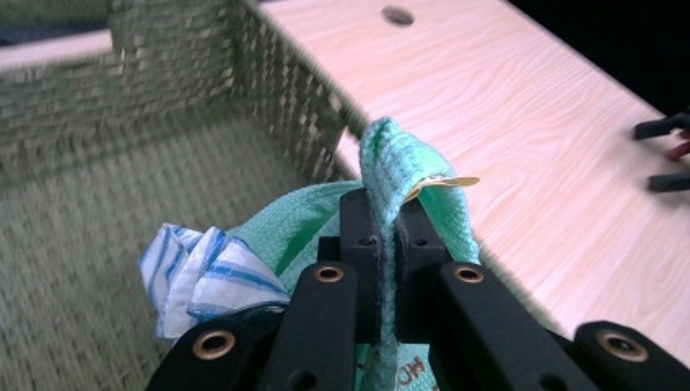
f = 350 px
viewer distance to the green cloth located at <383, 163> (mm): 102
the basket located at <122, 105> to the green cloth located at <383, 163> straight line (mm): 275
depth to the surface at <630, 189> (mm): 415
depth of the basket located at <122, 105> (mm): 287
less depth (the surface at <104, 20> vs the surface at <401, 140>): surface at <401, 140>
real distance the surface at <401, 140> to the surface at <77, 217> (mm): 254
